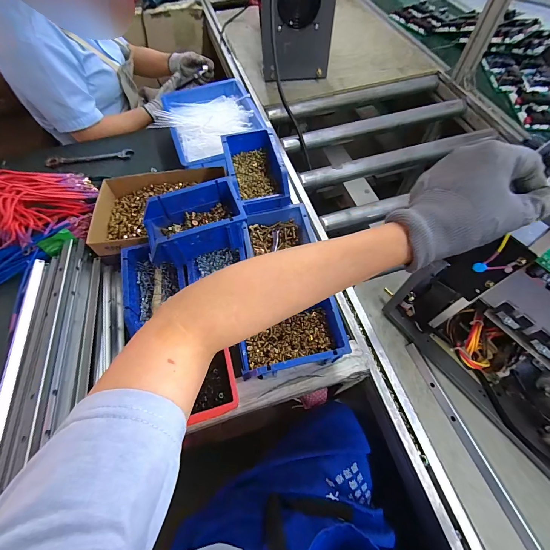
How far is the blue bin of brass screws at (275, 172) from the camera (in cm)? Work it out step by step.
Endpoints: (248, 132), (264, 212)
Physical size ≈ 15.5 cm
Size in pixels = sqrt((264 - 248)^2 + (212 - 132)^2) = 82 px
Focal length ≈ 290 px
Distance from the camera = focal length * physical size / size in pixels = 290 * 15.5 / 82 = 54.8 cm
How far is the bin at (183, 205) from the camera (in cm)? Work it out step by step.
Endpoints: (148, 240), (244, 212)
Physical size ≈ 16.6 cm
Size in pixels = sqrt((244 - 148)^2 + (240 - 212)^2) = 100 px
Distance from the camera = focal length * physical size / size in pixels = 290 * 16.6 / 100 = 48.1 cm
